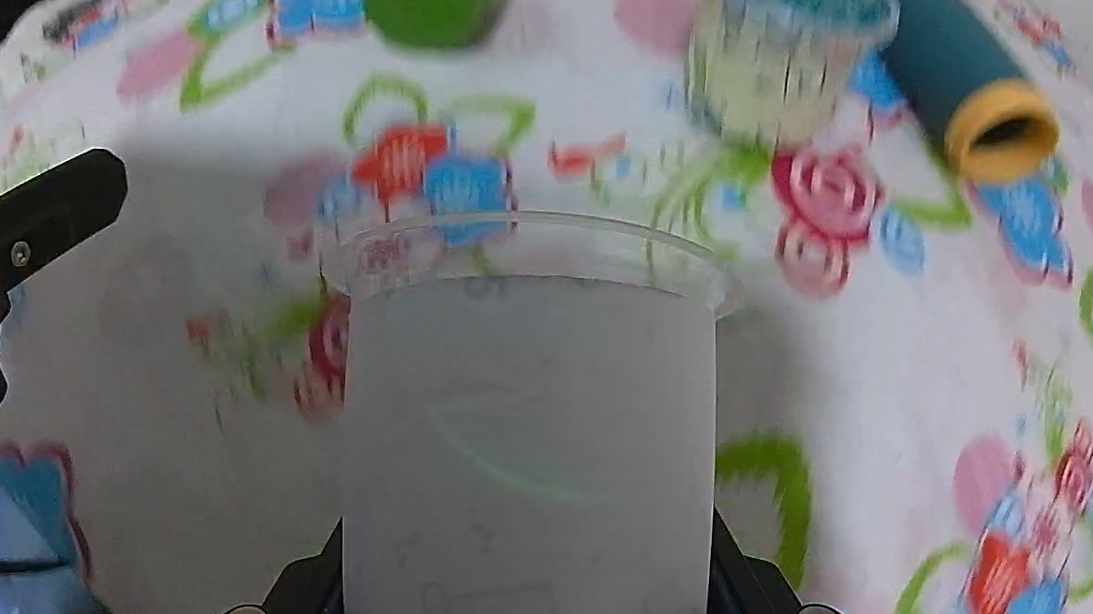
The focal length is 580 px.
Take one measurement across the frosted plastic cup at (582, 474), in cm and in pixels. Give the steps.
Physical size ≈ 5.7 cm
Endpoints: (342, 488), (714, 467)
Size in the image = √((714 - 342)² + (488 - 467)²) = 373 px
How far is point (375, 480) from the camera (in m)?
0.078
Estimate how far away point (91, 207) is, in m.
0.096
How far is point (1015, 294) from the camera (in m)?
0.185
